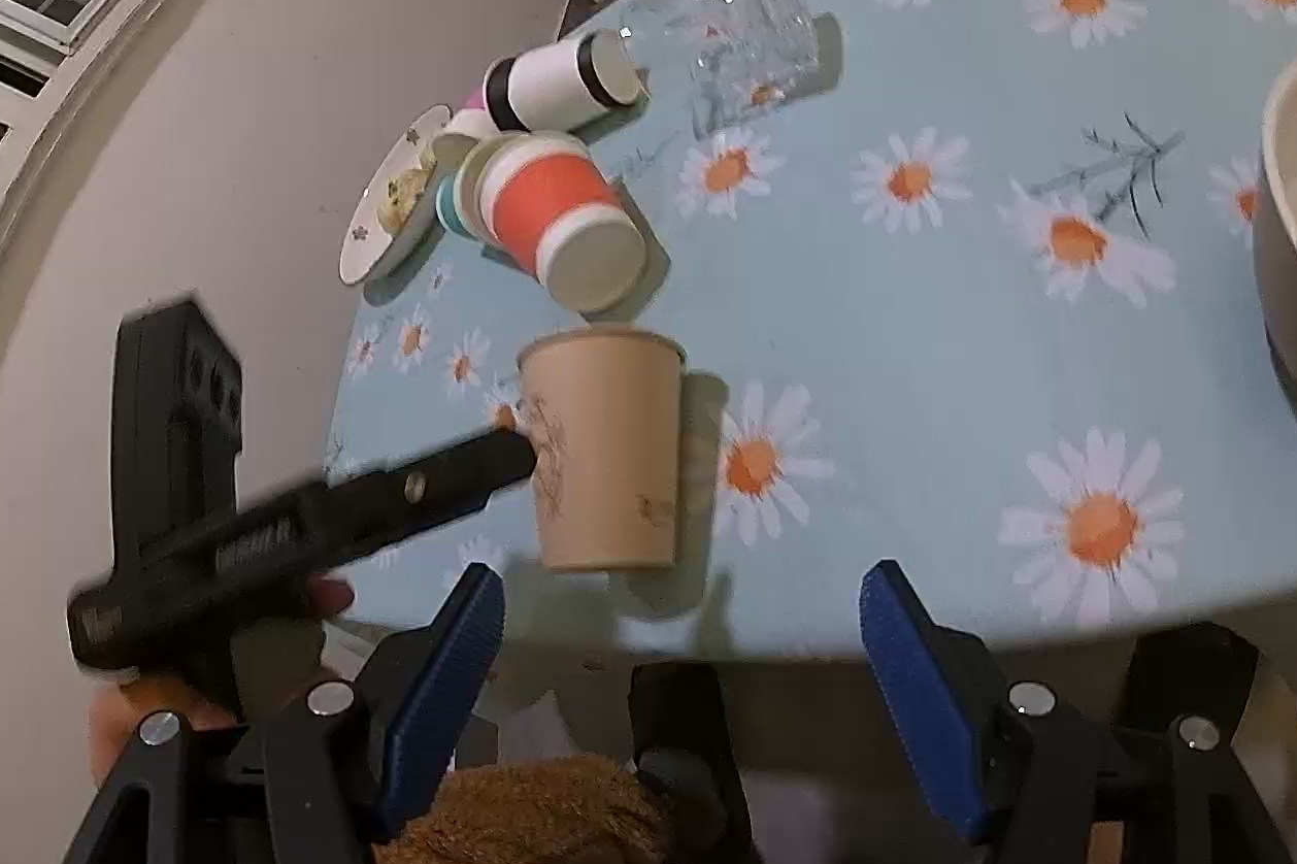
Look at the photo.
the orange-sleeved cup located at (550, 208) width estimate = 6.3 cm
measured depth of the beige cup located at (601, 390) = 23.1 cm
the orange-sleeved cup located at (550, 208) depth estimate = 29.4 cm
